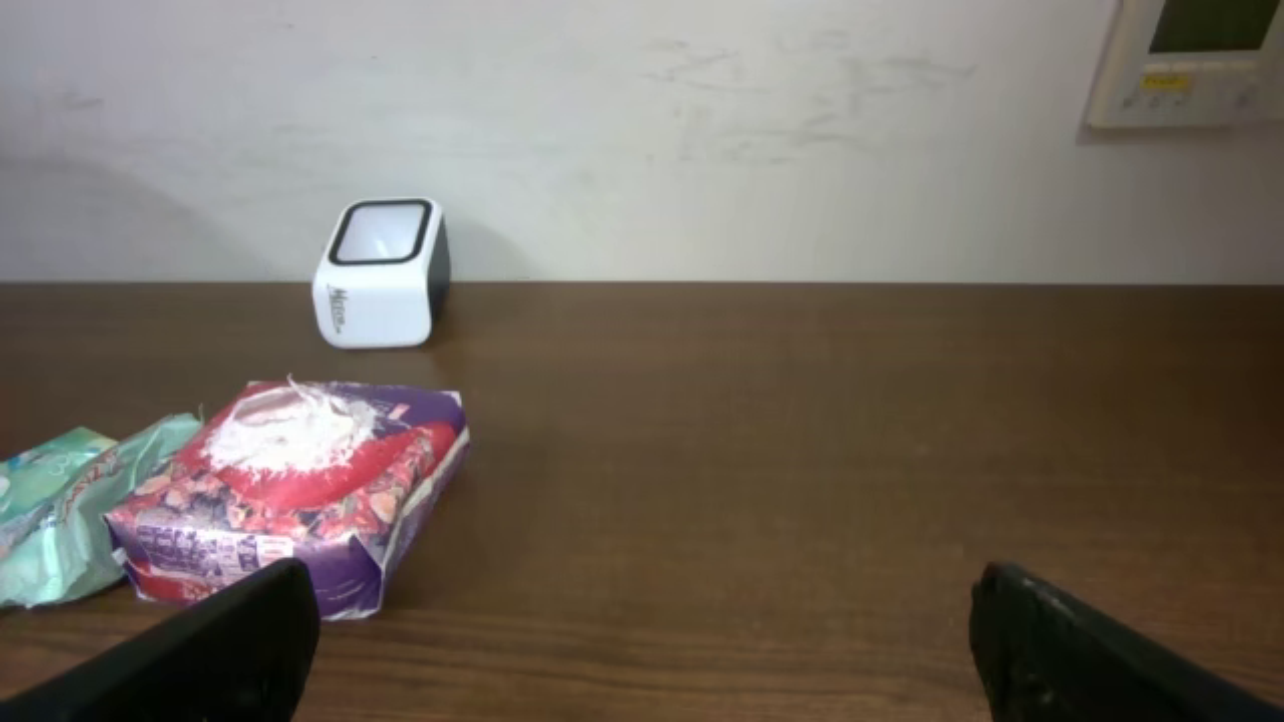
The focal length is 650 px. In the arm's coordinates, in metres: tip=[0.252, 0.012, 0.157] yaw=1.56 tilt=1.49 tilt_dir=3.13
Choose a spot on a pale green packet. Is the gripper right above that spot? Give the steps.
Pale green packet: pixel (61, 564)
Where the gripper would land: below the image
Gap right in the image ≈ -0.257 m
Gap up in the image ≈ 0.134 m
Image right, in the arm's axes = (cos(yaw), sin(yaw)) = (cos(1.56), sin(1.56)) = (0.011, 1.000)
Image up, in the arm's axes = (-sin(yaw), cos(yaw)) = (-1.000, 0.011)
Move = gap right × image right + gap up × image up = -0.257 × (0.011, 1.000) + 0.134 × (-1.000, 0.011) = (-0.137, -0.256) m
New position = tip + move = (0.252, 0.012) + (-0.137, -0.256) = (0.115, -0.244) m
Length of the move = √((-0.137)² + (-0.256)²) = 0.290 m
Lined up (within 0.02 m)? 0.290 ≥ 0.02, so no
